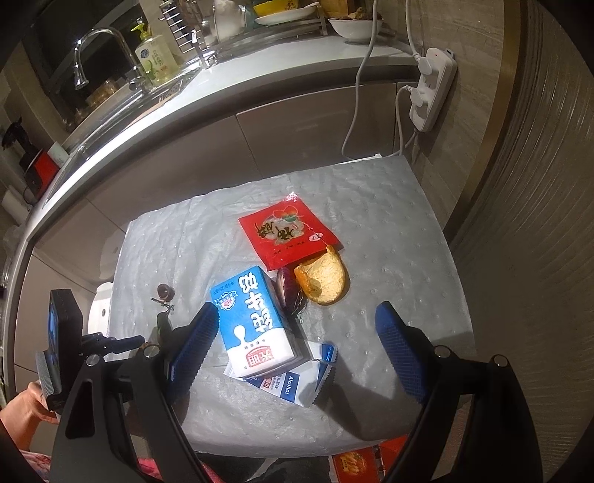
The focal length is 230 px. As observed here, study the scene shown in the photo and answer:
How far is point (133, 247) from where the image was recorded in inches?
14.74

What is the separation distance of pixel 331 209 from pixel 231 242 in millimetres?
148

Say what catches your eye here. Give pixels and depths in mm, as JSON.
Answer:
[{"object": "sink", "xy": [137, 106], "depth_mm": 608}, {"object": "bread slice", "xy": [325, 279], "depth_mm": 252}, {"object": "alcohol wipe sachet", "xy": [293, 383], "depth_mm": 202}, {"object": "power strip", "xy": [433, 89], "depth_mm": 247}, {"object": "red snack packet", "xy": [288, 232], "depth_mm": 288}, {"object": "blue milk carton", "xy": [256, 320], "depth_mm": 212}]

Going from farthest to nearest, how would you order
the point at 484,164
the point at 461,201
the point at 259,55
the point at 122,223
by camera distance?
1. the point at 122,223
2. the point at 259,55
3. the point at 461,201
4. the point at 484,164

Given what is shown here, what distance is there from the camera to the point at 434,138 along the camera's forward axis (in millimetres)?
345

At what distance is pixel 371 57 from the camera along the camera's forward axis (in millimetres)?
266

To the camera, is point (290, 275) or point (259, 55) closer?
point (290, 275)

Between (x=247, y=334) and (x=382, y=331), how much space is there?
0.467 feet

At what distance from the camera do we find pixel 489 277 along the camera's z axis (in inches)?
9.40

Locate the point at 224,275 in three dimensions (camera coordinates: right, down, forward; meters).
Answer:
(-0.097, 0.041, 0.294)

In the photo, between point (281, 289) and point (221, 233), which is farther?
point (221, 233)

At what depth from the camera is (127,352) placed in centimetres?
26.0

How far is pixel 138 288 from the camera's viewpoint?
12.55 inches

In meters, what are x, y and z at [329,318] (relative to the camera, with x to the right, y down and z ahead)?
(0.036, 0.080, 0.240)

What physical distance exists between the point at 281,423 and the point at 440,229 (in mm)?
302

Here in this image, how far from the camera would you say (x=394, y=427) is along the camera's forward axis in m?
0.16

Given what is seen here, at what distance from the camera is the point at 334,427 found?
0.18m

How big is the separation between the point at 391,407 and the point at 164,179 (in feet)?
1.80
